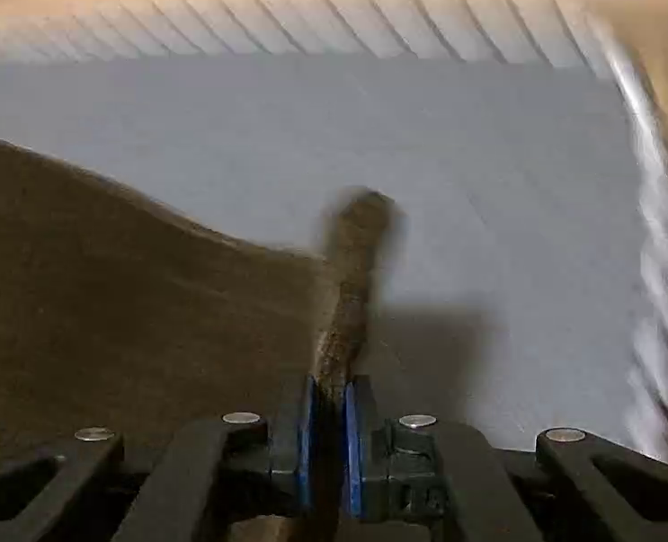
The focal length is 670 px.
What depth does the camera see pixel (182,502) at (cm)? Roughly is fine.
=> The camera is separated from pixel (182,502) by 7 centimetres.
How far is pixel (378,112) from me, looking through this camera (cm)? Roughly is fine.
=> Pixel (378,112) sits 40 centimetres from the camera.
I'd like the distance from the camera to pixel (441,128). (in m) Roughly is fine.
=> Pixel (441,128) has a depth from the camera of 0.38 metres.
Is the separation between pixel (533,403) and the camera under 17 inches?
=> yes
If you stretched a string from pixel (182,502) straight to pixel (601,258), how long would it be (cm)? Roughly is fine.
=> Pixel (601,258) lies at a distance from pixel (182,502) of about 26 centimetres.
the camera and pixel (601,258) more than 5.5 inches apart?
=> yes
